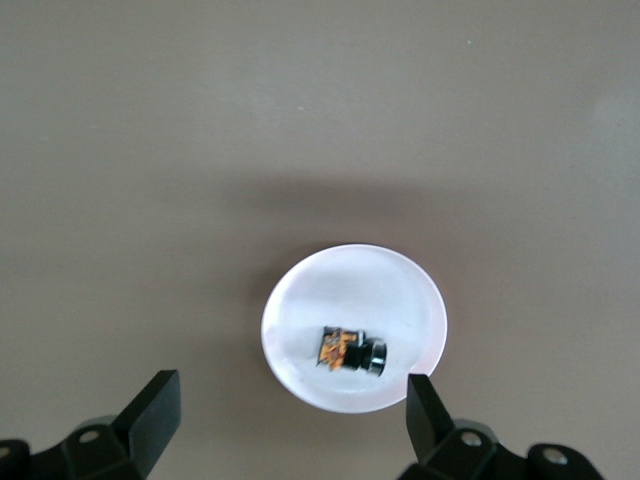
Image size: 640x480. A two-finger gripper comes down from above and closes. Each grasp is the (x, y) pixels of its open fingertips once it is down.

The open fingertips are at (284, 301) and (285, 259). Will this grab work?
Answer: No

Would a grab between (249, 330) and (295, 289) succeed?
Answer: No

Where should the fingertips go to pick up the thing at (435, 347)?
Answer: [[245, 292], [298, 328]]

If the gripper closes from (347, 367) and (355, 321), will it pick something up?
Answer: Yes

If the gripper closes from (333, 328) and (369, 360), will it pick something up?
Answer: No

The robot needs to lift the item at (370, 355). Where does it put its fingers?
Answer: [[307, 360], [374, 324]]

